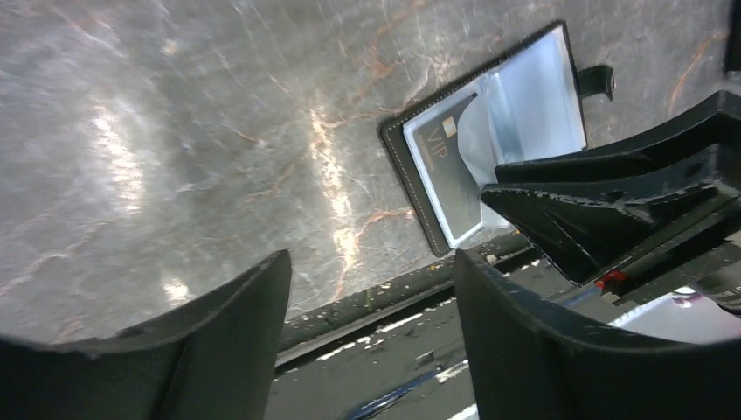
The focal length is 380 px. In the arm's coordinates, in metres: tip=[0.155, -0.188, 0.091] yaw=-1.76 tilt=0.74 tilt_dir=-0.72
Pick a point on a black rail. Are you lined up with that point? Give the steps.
Black rail: at (419, 298)
Going straight down, the gripper lands at: (313, 210)
Error right in the image ≈ 0.079 m
Error up in the image ≈ -0.079 m
Image right, in the arm's axes = (cos(yaw), sin(yaw)) = (cos(-1.76), sin(-1.76)) = (-0.188, -0.982)
Image up, in the arm's axes = (-sin(yaw), cos(yaw)) = (0.982, -0.188)
Move = error right * image right + error up * image up = 0.079 * (-0.188, -0.982) + (-0.079) * (0.982, -0.188) = (-0.092, -0.063) m
New position = tip + move = (0.155, -0.188) + (-0.092, -0.063) = (0.063, -0.251) m
Length of the move = sqrt((-0.092)^2 + (-0.063)^2) = 0.112 m
Lined up (within 0.02 m)? 0.112 >= 0.02, so no
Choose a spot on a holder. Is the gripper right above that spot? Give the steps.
Holder: at (515, 105)
Going straight down, the gripper lands at: (313, 210)
Error right in the image ≈ 0.139 m
Error up in the image ≈ 0.060 m
Image right, in the arm's axes = (cos(yaw), sin(yaw)) = (cos(-1.76), sin(-1.76)) = (-0.188, -0.982)
Image up, in the arm's axes = (-sin(yaw), cos(yaw)) = (0.982, -0.188)
Move = error right * image right + error up * image up = 0.139 * (-0.188, -0.982) + 0.060 * (0.982, -0.188) = (0.033, -0.148) m
New position = tip + move = (0.155, -0.188) + (0.033, -0.148) = (0.188, -0.336) m
Length of the move = sqrt(0.033^2 + (-0.148)^2) = 0.152 m
Lined up (within 0.02 m)? 0.152 >= 0.02, so no
